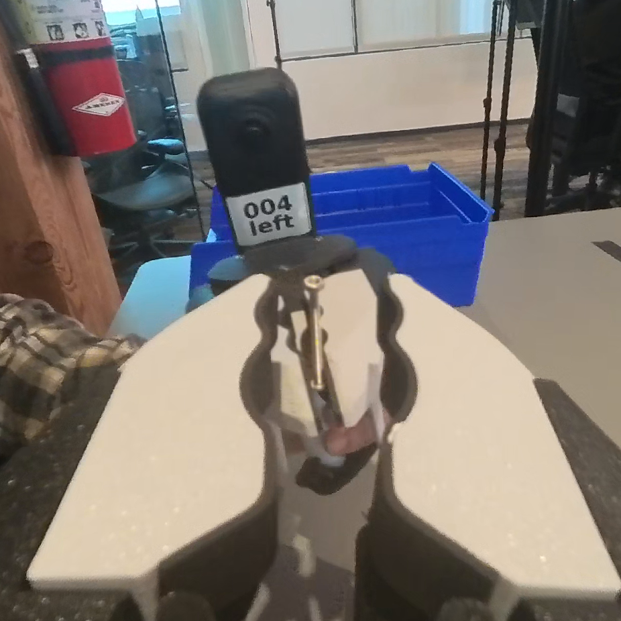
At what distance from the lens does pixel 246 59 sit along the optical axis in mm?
4321

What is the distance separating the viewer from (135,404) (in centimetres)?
8.8

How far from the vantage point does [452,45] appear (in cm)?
483.3

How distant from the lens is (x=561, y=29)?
1171mm

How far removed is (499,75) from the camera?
4.920 meters

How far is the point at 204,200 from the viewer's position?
3.627m

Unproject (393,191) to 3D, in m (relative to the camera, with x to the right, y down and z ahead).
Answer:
(0.108, -0.149, 0.689)

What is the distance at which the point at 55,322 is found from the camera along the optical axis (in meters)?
0.426

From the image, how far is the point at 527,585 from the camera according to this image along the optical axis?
61 millimetres

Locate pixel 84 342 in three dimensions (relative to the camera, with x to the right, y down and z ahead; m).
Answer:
(-0.170, 0.026, 0.415)

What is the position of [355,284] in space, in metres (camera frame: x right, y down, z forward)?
(0.019, -0.010, 0.219)

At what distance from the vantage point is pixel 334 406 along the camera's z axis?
0.502ft
